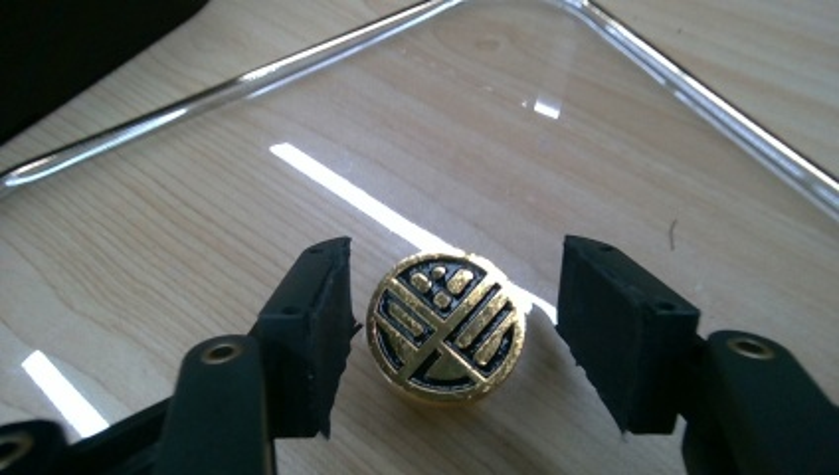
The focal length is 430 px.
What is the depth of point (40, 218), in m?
0.14
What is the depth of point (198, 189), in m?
0.14
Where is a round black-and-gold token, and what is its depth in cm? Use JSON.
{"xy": [444, 311], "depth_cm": 8.8}
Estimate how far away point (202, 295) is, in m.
0.12
